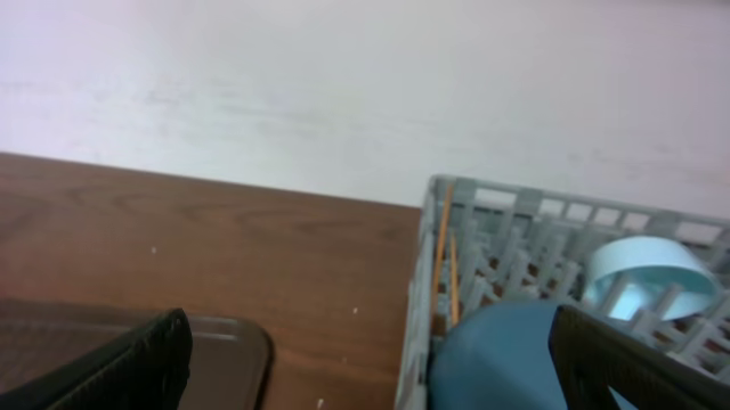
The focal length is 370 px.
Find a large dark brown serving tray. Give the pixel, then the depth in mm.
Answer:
(228,341), 389 mm

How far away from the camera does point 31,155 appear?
702 millimetres

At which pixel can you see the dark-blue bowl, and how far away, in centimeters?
(501, 353), 28.6 centimeters

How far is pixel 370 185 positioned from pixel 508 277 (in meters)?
0.272

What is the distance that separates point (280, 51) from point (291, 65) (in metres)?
0.025

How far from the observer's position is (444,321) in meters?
0.432

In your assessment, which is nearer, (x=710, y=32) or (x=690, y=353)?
(x=690, y=353)

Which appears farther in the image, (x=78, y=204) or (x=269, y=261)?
(x=78, y=204)

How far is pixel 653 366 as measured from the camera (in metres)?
0.064

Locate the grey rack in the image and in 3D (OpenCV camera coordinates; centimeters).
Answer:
[514,216], at (22.9, 2.1, 55.3)

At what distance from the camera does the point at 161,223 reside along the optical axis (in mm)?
557

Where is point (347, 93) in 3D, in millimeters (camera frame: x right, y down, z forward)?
(-22, -169, 571)

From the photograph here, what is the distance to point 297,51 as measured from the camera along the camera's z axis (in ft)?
1.797

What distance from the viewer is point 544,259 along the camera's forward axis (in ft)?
1.722

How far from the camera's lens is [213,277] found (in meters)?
0.471

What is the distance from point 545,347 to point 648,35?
0.462 meters

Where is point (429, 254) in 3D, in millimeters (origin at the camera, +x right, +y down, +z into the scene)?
(71, 54, 391)

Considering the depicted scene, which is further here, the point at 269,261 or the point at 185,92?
the point at 185,92

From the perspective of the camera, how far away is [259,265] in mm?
498

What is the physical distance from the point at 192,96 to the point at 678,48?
71.1 cm
